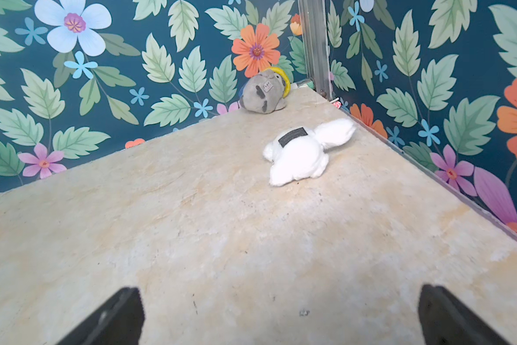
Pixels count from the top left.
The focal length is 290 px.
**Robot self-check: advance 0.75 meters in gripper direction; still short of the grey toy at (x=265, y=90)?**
nope

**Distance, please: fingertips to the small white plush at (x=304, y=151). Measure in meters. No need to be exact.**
0.23

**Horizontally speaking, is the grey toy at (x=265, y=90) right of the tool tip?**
nope

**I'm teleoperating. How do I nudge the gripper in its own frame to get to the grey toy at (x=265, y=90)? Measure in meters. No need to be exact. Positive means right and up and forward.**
-0.01, -0.06, 0.38

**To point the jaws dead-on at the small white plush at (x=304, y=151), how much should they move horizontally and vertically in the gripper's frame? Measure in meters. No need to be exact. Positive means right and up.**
0.03, -0.07

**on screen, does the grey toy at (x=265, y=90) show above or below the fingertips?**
above

